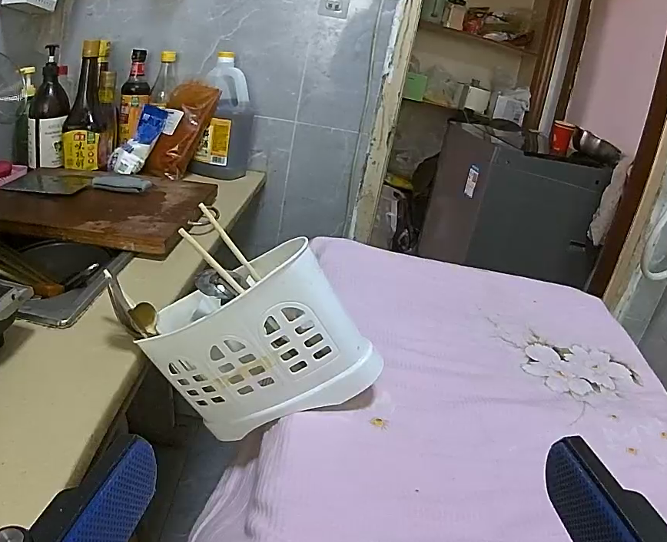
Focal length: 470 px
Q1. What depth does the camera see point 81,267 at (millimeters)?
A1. 561 millimeters.

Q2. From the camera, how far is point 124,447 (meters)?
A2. 0.095 meters.

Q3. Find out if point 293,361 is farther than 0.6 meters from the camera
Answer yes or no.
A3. No.

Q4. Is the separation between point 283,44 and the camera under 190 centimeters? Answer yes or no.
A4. Yes.

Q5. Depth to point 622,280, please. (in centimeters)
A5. 107.8 centimeters.

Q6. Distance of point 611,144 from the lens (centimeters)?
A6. 134.9 centimeters.

